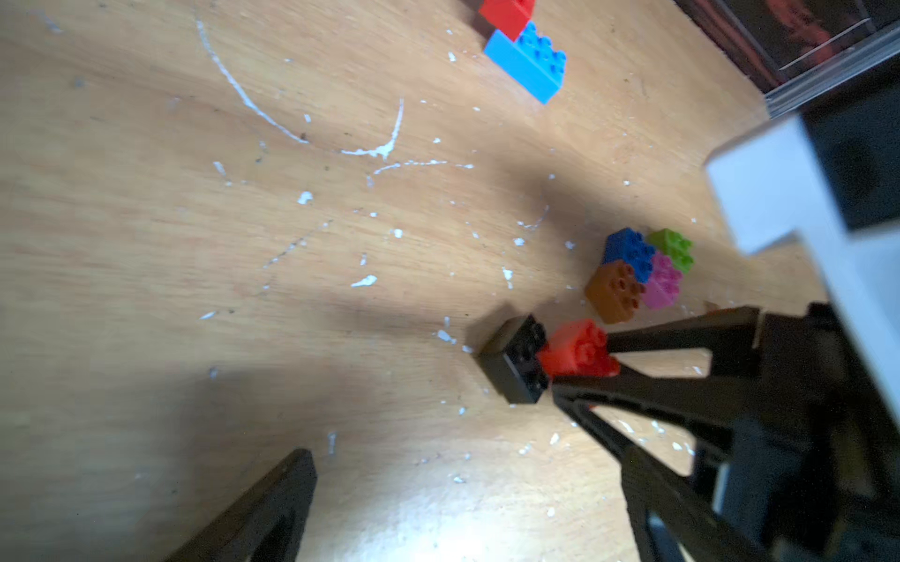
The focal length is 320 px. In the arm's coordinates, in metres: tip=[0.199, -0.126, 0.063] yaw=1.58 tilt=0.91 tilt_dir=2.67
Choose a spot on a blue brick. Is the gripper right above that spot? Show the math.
Blue brick: pixel (529, 59)
Going straight down, the gripper lands at: (394, 439)
Error right in the image ~ 0.082 m
Error up in the image ~ 0.242 m
Image right, in the arm's axes = (cos(yaw), sin(yaw)) = (cos(1.58), sin(1.58)) = (-0.009, 1.000)
Image up, in the arm's axes = (-sin(yaw), cos(yaw)) = (-1.000, -0.009)
Move = error right * image right + error up * image up = 0.082 * (-0.009, 1.000) + 0.242 * (-1.000, -0.009) = (-0.243, 0.080) m
Target = tip + move = (0.199, -0.126) + (-0.243, 0.080) = (-0.044, -0.046) m
Distance to move = sqrt((-0.243)**2 + 0.080**2) = 0.256 m
Lined up (within 0.02 m)? 0.256 >= 0.02, so no
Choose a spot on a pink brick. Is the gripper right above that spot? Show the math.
Pink brick: pixel (661, 295)
Going straight down, the gripper lands at: (394, 439)
Error right in the image ~ 0.211 m
Error up in the image ~ 0.088 m
Image right, in the arm's axes = (cos(yaw), sin(yaw)) = (cos(1.58), sin(1.58)) = (-0.009, 1.000)
Image up, in the arm's axes = (-sin(yaw), cos(yaw)) = (-1.000, -0.009)
Move = error right * image right + error up * image up = 0.211 * (-0.009, 1.000) + 0.088 * (-1.000, -0.009) = (-0.090, 0.210) m
Target = tip + move = (0.199, -0.126) + (-0.090, 0.210) = (0.109, 0.084) m
Distance to move = sqrt((-0.090)**2 + 0.210**2) = 0.228 m
Lined up (within 0.02 m)? 0.228 >= 0.02, so no
